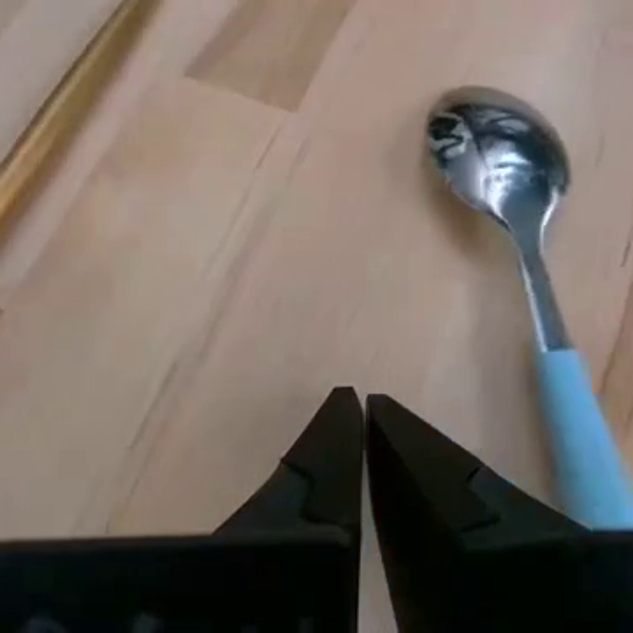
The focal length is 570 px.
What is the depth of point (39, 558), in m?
0.033
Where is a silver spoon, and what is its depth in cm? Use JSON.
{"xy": [496, 148], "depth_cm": 11.5}
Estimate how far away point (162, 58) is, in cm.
13.5
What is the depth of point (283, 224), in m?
0.121
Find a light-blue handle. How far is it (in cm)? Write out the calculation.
Location: (589, 472)
Edges: (554, 453), (610, 433)
Apparent size = √((610 − 554)² + (453 − 433)²) = 59 px
Physical size ≈ 1.0 cm
Depth = focal length × physical size ÷ apparent size = 570 × 1.0 ÷ 59 = 9.7 cm
